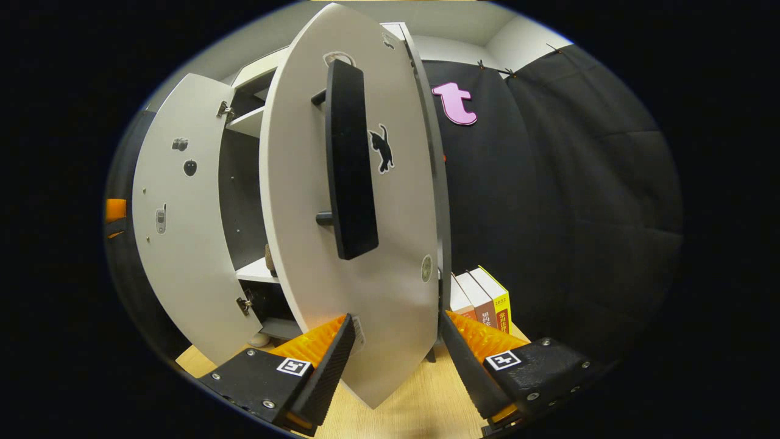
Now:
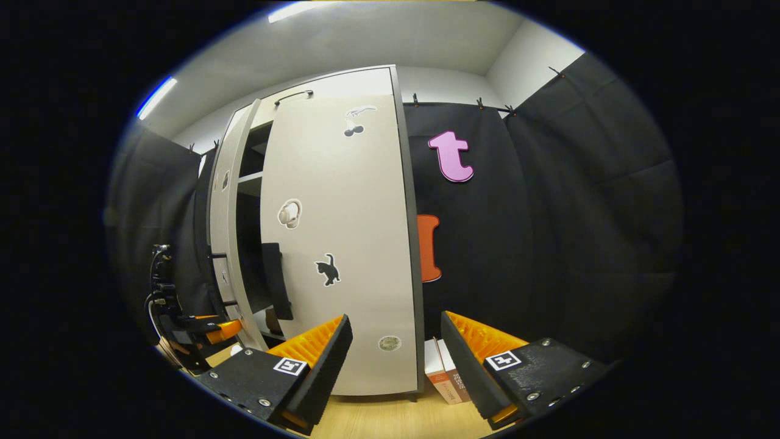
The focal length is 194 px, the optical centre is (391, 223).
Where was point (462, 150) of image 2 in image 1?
[465, 99]
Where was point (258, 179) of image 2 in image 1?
[259, 114]
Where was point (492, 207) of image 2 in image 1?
[496, 150]
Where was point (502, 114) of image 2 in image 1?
[502, 75]
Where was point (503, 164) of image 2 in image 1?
[505, 114]
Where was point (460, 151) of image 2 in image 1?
[464, 99]
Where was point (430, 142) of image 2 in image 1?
[434, 90]
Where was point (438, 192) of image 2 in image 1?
[443, 134]
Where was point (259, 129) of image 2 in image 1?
[266, 71]
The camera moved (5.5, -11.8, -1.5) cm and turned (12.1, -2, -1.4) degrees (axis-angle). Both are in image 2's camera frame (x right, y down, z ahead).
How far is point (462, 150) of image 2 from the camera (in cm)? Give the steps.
In image 1: (465, 99)
Lens distortion: too large to triangulate
Depth by eye: about 86.5 cm
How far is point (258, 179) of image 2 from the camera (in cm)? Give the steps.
In image 1: (259, 114)
Lens distortion: too large to triangulate
Depth by eye: about 43.5 cm
